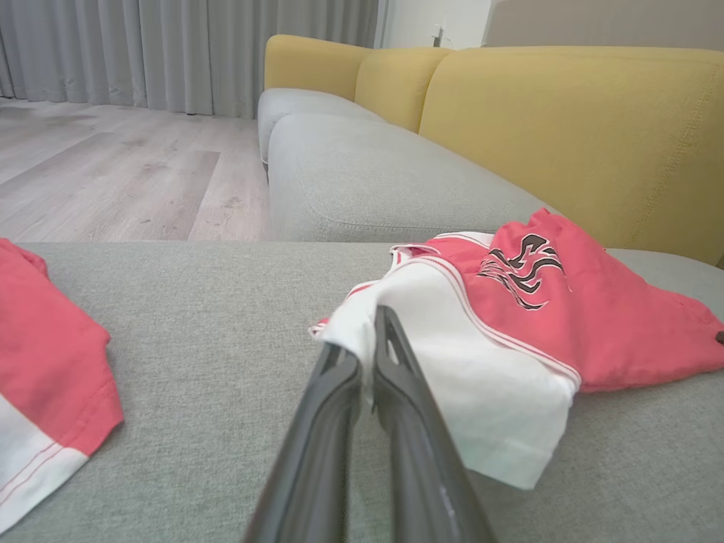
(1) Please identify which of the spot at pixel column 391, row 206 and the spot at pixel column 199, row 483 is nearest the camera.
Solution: The spot at pixel column 199, row 483
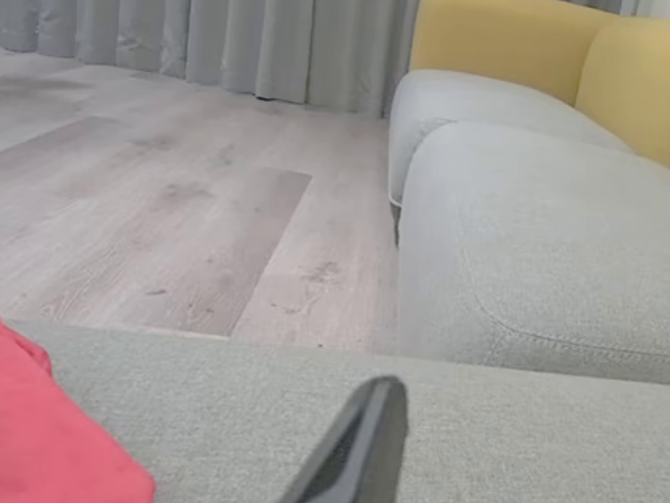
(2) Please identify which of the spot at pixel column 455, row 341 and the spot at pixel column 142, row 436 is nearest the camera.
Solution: The spot at pixel column 142, row 436
